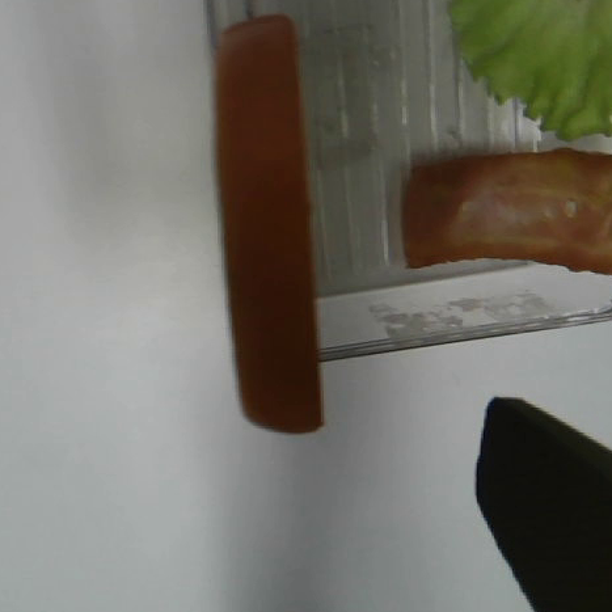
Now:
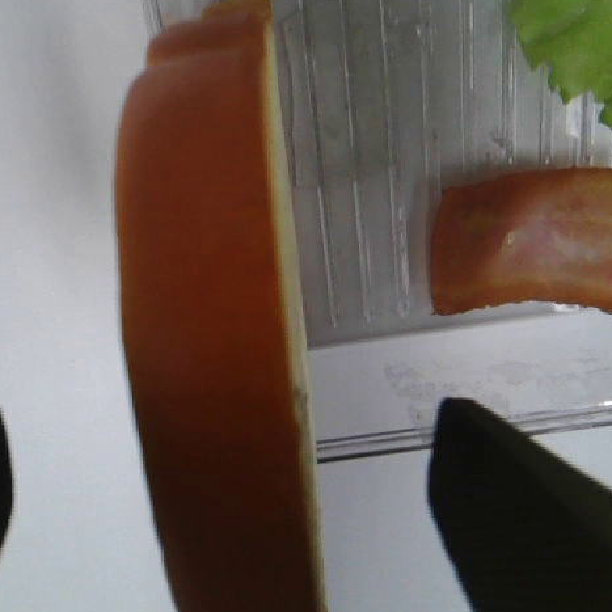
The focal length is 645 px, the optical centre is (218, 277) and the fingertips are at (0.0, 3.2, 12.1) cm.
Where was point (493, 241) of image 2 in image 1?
[451, 209]
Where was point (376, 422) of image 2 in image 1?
[362, 337]
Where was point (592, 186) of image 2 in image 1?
[524, 166]
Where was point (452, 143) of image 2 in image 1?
[418, 135]
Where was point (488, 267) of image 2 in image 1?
[448, 230]
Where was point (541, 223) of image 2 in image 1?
[488, 195]
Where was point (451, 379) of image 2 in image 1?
[419, 310]
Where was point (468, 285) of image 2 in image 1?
[433, 243]
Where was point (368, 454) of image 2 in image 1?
[356, 357]
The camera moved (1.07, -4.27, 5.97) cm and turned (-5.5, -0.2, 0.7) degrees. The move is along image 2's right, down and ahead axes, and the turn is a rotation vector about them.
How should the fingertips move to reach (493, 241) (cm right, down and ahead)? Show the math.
Match in image 1: (451, 209)
Lens distortion: small
Corrected for the turn = (451, 209) rotated by (5.5, 0.2, -0.7) degrees = (456, 143)
Parallax in y = 143 - 241 = -98 px
Pixels from centre = 143 - 277 = -134 px
Depth = (focal length * move down - pixels from centre * move ahead) / parallax = (645 * (-4.27) - (-134) * 5.97) / (-98) = (-2754.15 - (-799.98)) / (-98) = -1954.17 / (-98) = 19.9 cm
Right of the camera = (x - centre x) * depth / focal length = (493 - 218) * 19.9 / 645 = 8.5 cm
Down from the camera = (y - centre y) * depth / focal length = (241 - 277) * 19.9 / 645 = -1.1 cm
Offset = (right, down, depth) - fingertips = (8.5, -1.1, 19.9) - (0.0, 3.2, 12.1) = (8.5, -4.3, 7.8) cm
Would the fingertips close on that exact spot? no
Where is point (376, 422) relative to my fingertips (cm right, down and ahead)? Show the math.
Match in image 1: (362, 337)
Lens distortion: small
Corrected for the turn = (362, 337) rotated by (5.5, 0.2, -0.7) degrees = (364, 273)
Parallax in y = 273 - 422 = -149 px
Pixels from centre = 273 - 277 = -4 px
Depth = (focal length * move down - pixels from centre * move ahead) / parallax = (645 * (-4.27) - (-4) * 5.97) / (-149) = (-2754.15 - (-23.88)) / (-149) = -2730.27 / (-149) = 18.3 cm
Right of the camera = (x - centre x) * depth / focal length = (376 - 218) * 18.3 / 645 = 4.5 cm
Down from the camera = (y - centre y) * depth / focal length = (422 - 277) * 18.3 / 645 = 4.1 cm
Offset = (right, down, depth) - fingertips = (4.5, 4.1, 18.3) - (0.0, 3.2, 12.1) = (4.5, 0.9, 6.2) cm
Would the fingertips close on that exact spot? no
